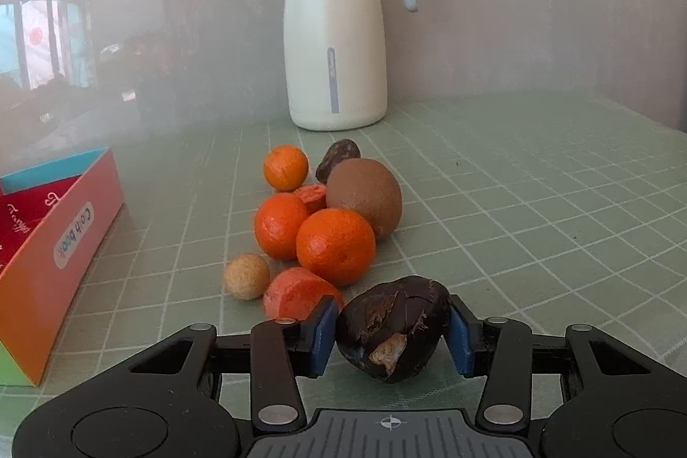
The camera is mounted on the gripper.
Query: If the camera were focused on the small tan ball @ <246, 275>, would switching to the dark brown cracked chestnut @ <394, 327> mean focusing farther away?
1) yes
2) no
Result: 2
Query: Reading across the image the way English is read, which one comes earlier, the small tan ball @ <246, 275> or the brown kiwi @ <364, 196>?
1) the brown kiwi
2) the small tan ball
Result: 2
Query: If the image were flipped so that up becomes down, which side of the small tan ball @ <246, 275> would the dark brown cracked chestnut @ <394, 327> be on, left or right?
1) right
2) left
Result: 1
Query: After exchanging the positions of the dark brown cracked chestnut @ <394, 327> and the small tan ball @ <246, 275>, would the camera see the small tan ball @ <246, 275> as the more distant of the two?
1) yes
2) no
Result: 2
